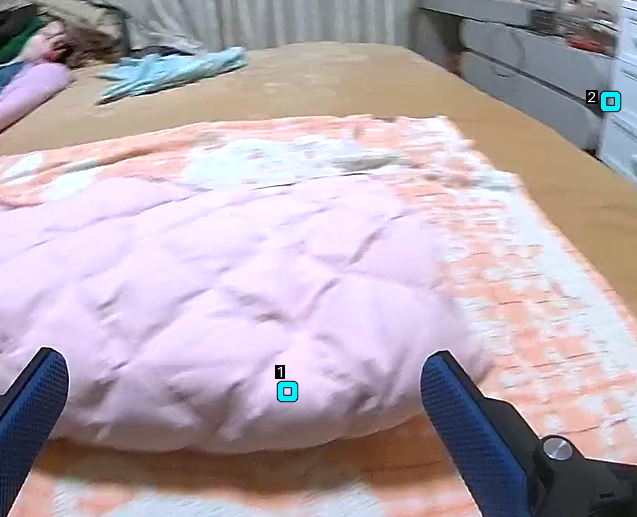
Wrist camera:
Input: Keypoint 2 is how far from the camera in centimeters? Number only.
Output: 125.5
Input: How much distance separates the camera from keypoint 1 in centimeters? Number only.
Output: 24.3
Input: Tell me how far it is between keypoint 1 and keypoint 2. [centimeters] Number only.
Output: 162.0
